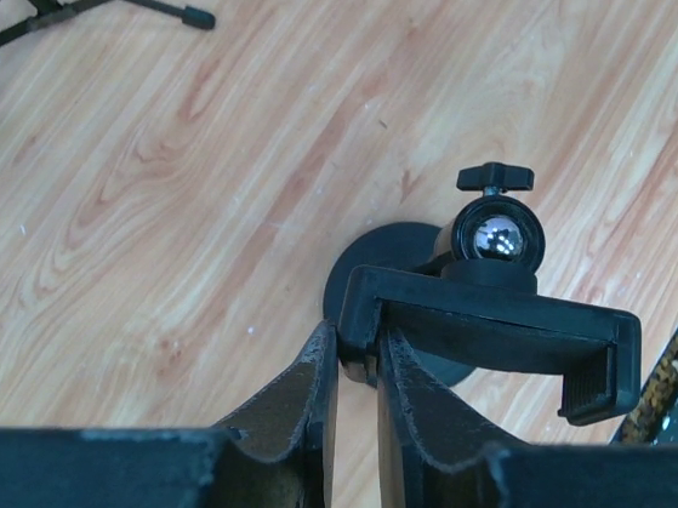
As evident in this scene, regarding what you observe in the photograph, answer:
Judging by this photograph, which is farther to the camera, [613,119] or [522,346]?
[613,119]

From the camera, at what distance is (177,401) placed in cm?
34.8

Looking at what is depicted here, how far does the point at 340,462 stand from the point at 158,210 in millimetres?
209

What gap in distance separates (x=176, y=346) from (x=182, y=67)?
0.20 metres

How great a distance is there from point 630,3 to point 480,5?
10.7 cm

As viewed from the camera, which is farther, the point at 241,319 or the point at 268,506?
the point at 241,319

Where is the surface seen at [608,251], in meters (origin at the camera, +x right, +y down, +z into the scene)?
(0.182, -0.002, 0.344)

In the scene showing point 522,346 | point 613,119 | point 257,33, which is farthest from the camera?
point 257,33

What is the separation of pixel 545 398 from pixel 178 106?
1.050ft

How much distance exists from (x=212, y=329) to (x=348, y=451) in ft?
0.40

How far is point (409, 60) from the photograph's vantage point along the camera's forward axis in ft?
1.22

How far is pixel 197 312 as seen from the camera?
0.36 m

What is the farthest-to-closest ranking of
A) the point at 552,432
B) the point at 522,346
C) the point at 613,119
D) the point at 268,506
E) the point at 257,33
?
the point at 257,33, the point at 613,119, the point at 552,432, the point at 522,346, the point at 268,506

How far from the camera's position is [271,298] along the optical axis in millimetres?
354

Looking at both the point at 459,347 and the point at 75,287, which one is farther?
the point at 75,287

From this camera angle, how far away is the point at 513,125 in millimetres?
360

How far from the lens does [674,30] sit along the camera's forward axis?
36.3 centimetres

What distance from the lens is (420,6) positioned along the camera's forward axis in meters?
0.38

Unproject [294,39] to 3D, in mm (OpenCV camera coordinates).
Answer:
(-31, -153, 380)

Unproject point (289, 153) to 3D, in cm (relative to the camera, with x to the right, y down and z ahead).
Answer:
(-3.4, -6.9, 36.8)

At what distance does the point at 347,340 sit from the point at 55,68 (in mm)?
366

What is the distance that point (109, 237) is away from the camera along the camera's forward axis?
367 mm

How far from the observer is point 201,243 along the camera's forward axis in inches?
14.27
